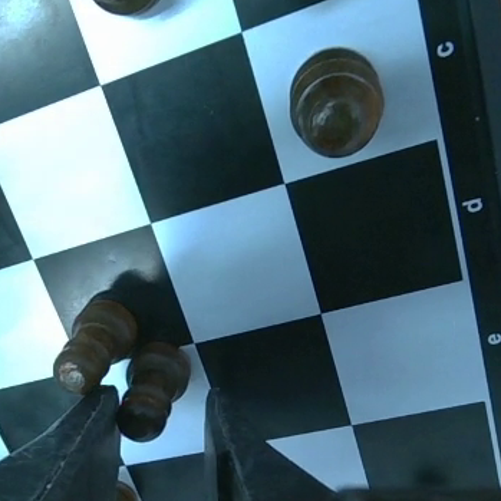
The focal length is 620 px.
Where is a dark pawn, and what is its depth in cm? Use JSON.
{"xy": [158, 371], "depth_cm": 14.7}
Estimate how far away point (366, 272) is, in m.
0.138
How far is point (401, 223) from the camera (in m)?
0.132
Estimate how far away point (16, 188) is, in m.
0.144
